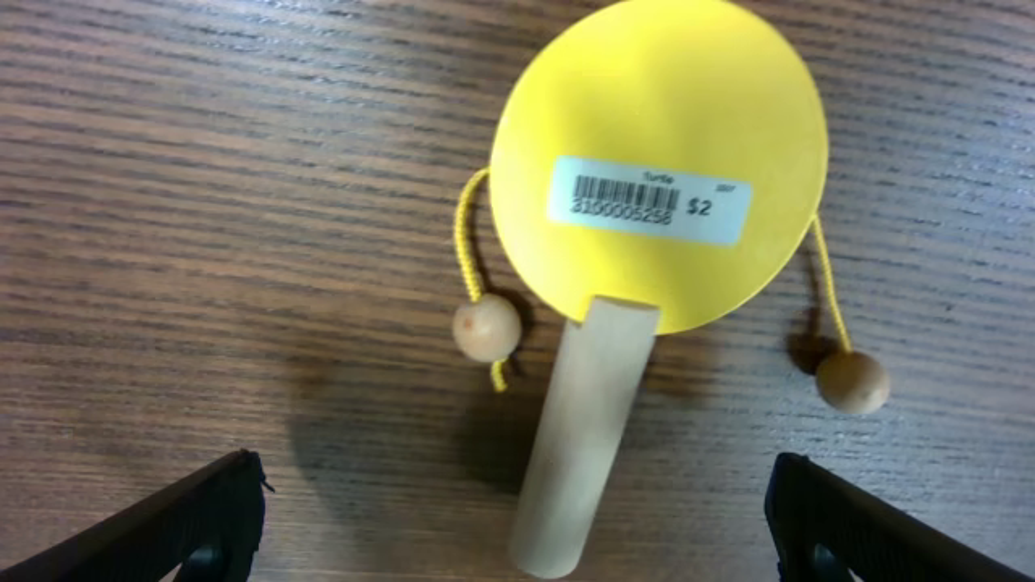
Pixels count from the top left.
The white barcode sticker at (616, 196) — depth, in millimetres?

Its depth is about 77 millimetres.

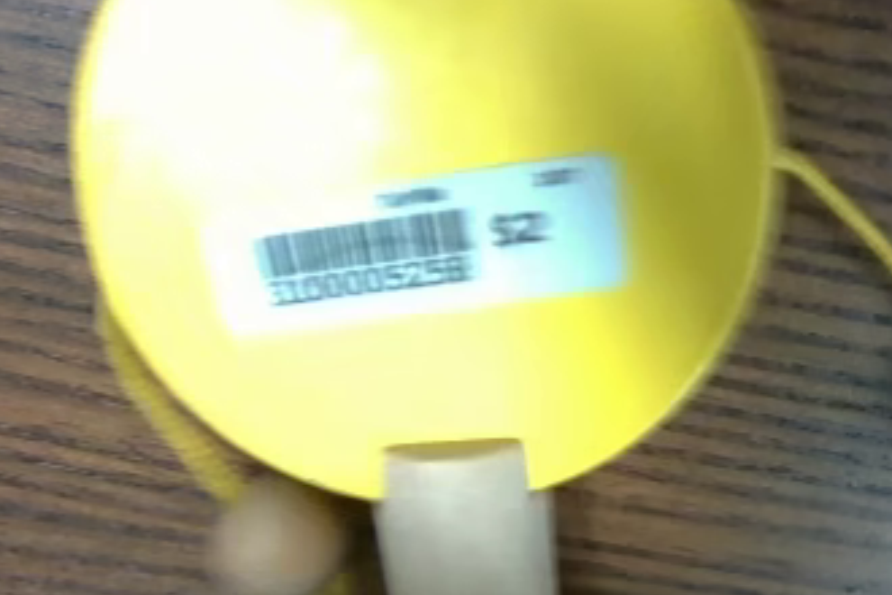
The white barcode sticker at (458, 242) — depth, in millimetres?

Its depth is about 67 millimetres.

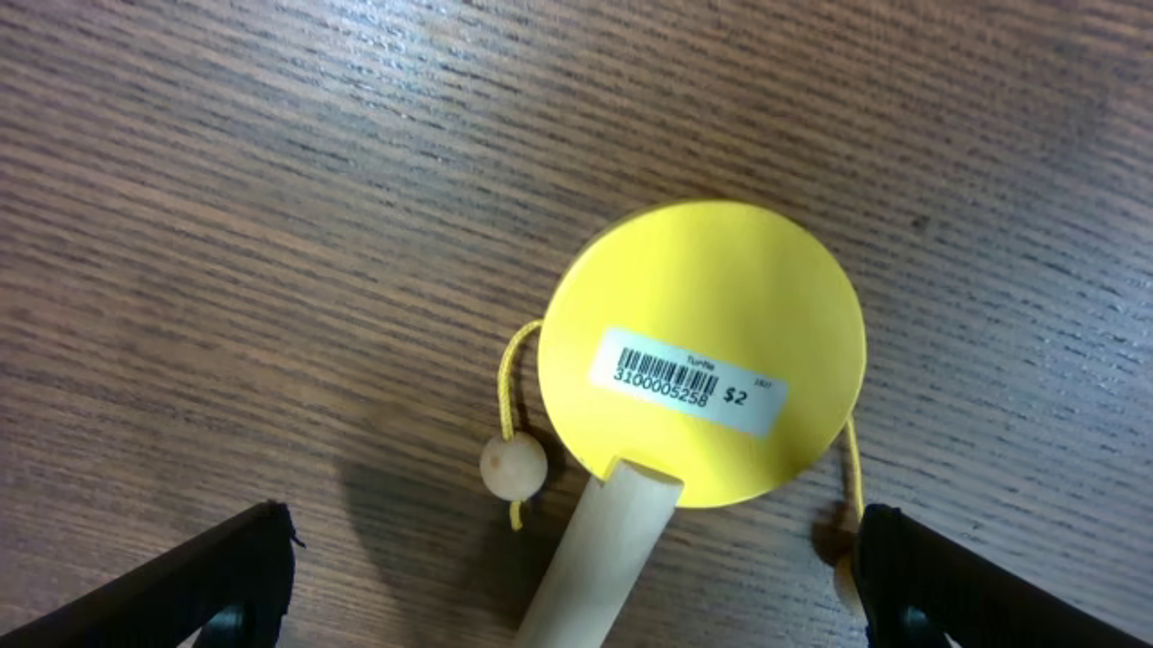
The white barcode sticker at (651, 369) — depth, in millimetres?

Its depth is about 90 millimetres.

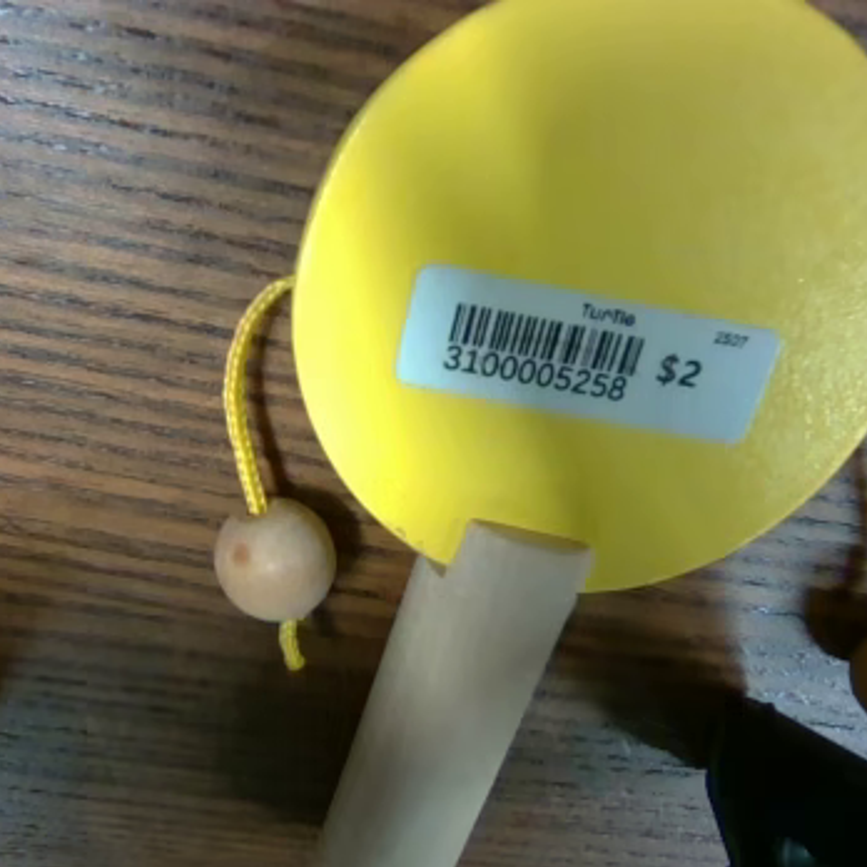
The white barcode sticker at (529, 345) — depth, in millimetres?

Its depth is about 64 millimetres.

